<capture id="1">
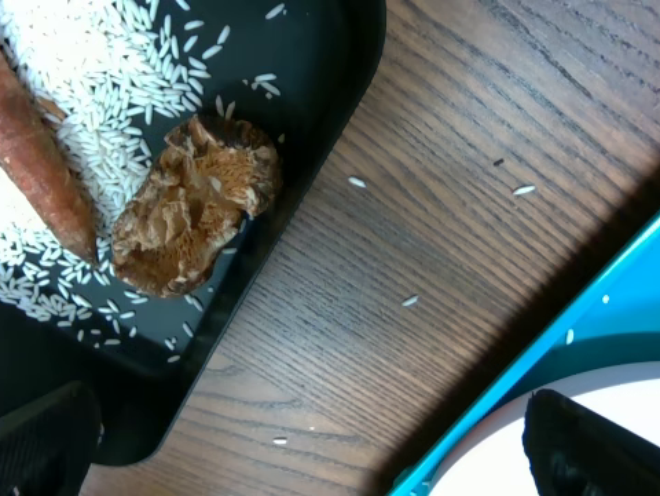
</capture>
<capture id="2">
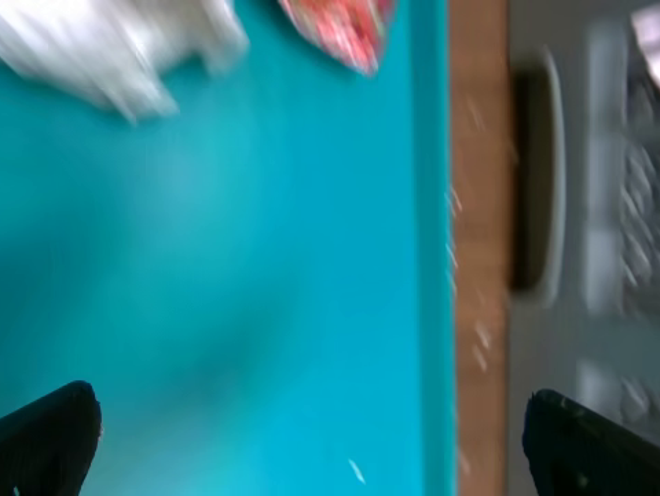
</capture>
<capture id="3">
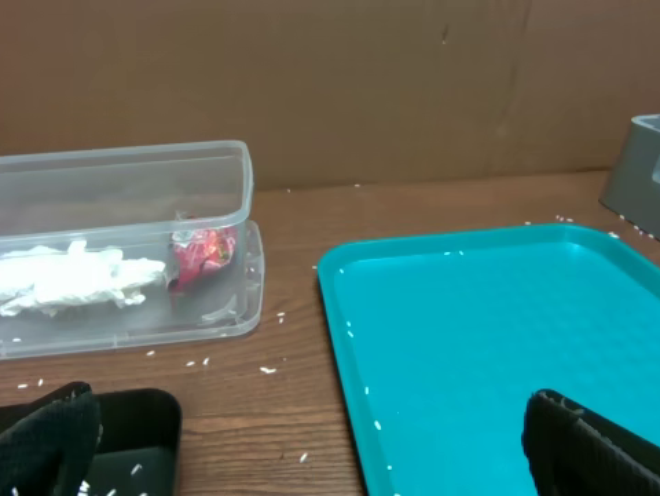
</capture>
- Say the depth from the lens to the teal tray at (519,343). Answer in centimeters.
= 34.8
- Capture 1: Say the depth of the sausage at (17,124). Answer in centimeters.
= 14.0
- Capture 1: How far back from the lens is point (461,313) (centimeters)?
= 17.2
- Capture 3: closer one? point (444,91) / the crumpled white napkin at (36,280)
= crumpled white napkin at (36,280)
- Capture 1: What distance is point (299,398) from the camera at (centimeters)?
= 19.5
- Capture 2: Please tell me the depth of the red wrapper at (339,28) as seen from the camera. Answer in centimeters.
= 21.9
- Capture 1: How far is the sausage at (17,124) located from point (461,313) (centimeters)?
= 16.8
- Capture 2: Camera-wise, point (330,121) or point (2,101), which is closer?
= point (2,101)
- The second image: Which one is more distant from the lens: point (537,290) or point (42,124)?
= point (537,290)
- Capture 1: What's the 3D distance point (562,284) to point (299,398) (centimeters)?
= 11.5
